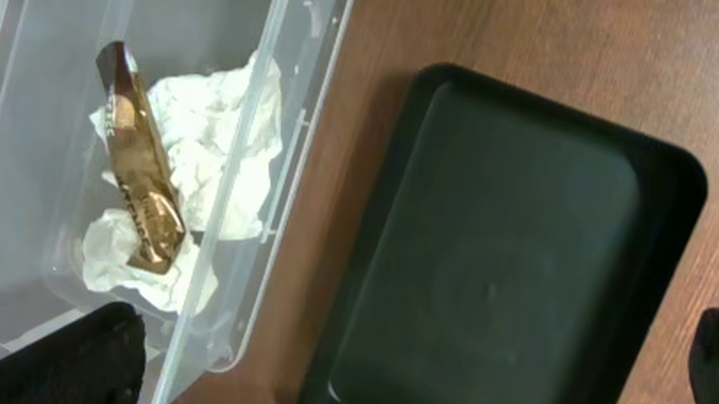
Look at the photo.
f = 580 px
How far to go forward till I'm level with the black tray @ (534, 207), in cm? Format: JSON
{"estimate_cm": 25.5}

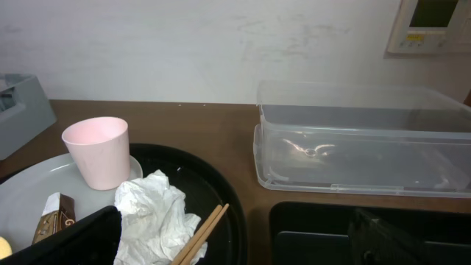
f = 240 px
How far to go forward till I'm level with the pink cup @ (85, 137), in cm? Format: JSON
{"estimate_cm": 22.5}

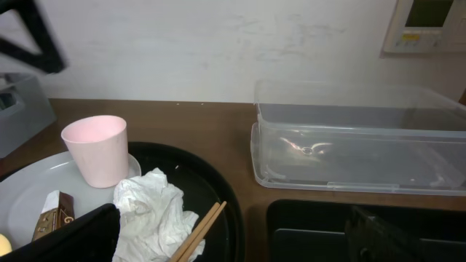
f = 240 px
How far to go forward till I'm level with the grey-white plate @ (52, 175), in cm? Format: JSON
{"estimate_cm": 21.9}

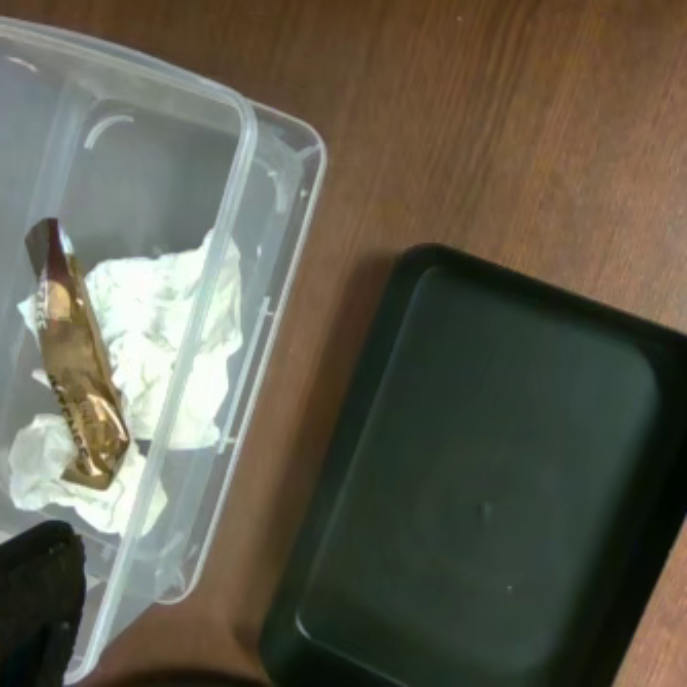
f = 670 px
How far to go forward till I'm level with the black tray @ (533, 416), in cm? Format: JSON
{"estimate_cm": 25.4}

